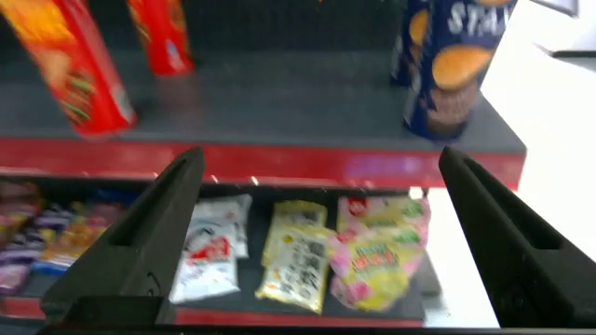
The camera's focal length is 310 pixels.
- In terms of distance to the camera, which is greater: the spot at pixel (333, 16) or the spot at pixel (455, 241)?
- the spot at pixel (455, 241)
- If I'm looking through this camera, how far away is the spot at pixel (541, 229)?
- 8.3 cm
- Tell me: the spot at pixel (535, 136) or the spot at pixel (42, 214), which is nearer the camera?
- the spot at pixel (42, 214)
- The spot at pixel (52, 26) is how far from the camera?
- 26.6 cm
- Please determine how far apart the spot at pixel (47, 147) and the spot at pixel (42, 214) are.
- 59.3 cm
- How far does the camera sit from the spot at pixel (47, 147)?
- 34.4 cm
